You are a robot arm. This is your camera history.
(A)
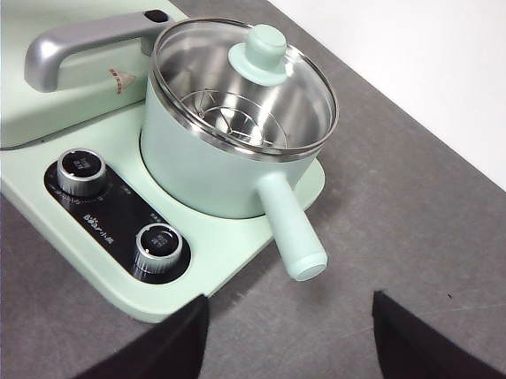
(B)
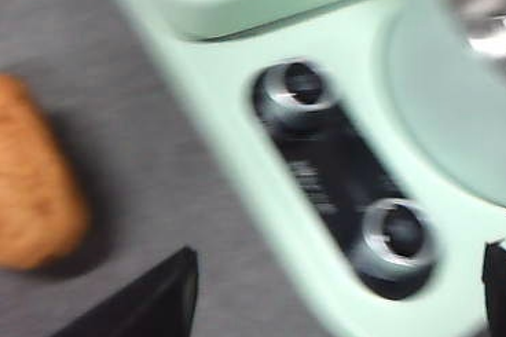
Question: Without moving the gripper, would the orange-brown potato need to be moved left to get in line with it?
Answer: no

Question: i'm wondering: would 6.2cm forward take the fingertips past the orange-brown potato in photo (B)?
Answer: no

